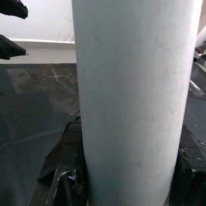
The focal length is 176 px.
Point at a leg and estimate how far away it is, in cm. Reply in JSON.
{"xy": [133, 98], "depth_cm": 5.0}
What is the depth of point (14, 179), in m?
0.20
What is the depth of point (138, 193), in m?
0.06
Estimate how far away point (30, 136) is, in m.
0.24
